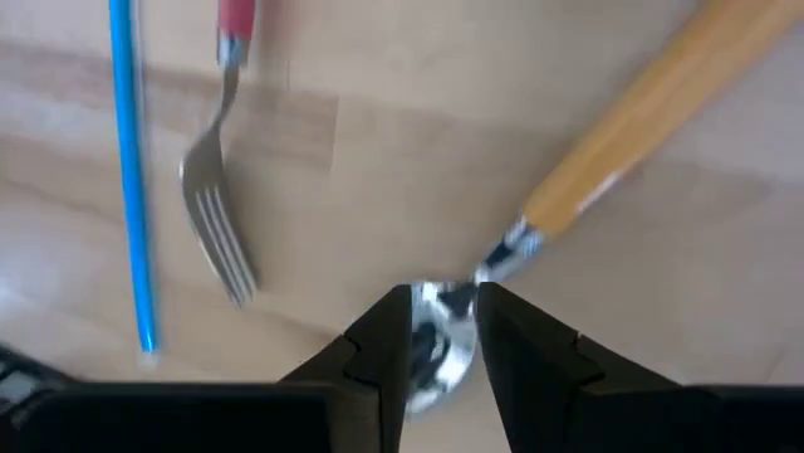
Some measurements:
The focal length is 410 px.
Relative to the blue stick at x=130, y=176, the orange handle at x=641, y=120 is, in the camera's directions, 7.4 inches to the right, 0.3 inches up and 2.6 inches back.
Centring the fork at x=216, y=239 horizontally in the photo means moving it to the right.
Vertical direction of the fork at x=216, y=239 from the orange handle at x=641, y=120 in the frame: down
